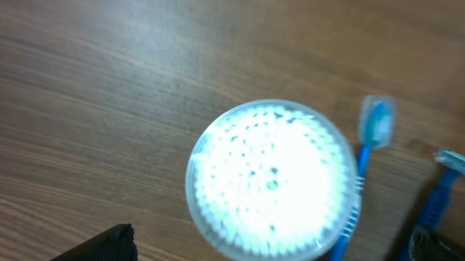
what sideways move puts the gripper in line with the blue-and-white toothbrush at column 376, row 123?
[1] left: 7.0 cm
[2] right: 7.0 cm
=> [2]
What distance along the pointing axis separates the jaws from the blue-and-white toothbrush at column 376, row 123?
[1] 11.0 cm
[2] 20.3 cm
[3] 69.3 cm
[4] 37.5 cm
=> [1]
